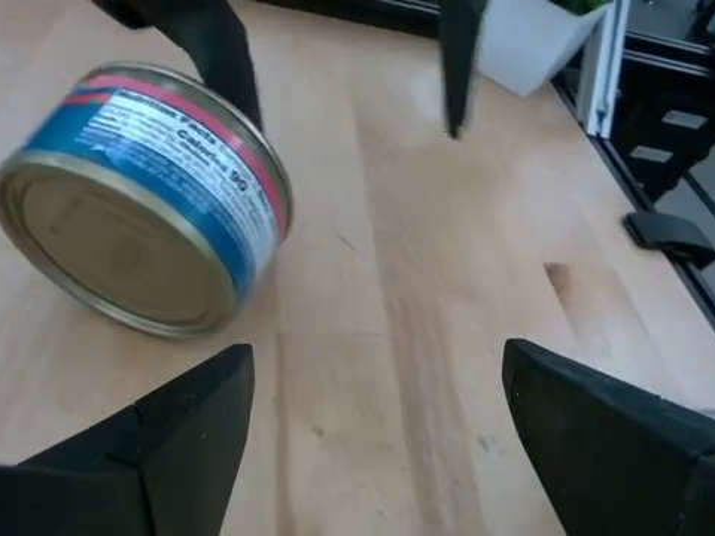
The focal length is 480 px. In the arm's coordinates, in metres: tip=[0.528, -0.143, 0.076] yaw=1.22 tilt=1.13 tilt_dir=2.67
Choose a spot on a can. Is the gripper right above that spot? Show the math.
Can: at (140, 192)
Spot straight below the gripper: (311, 473)
Error right in the image ≈ -0.061 m
Error up in the image ≈ 0.038 m
Image right, in the arm's axes = (cos(yaw), sin(yaw)) = (cos(1.22), sin(1.22)) = (0.344, 0.939)
Image up, in the arm's axes = (-sin(yaw), cos(yaw)) = (-0.939, 0.344)
Move = error right * image right + error up * image up = -0.061 * (0.344, 0.939) + 0.038 * (-0.939, 0.344) = (-0.057, -0.044) m
Goal = tip + move = (0.528, -0.143) + (-0.057, -0.044) = (0.471, -0.187) m
Length of the move = sqrt((-0.057)^2 + (-0.044)^2) = 0.072 m
Lined up (within 0.02 m)? 0.072 >= 0.02, so no
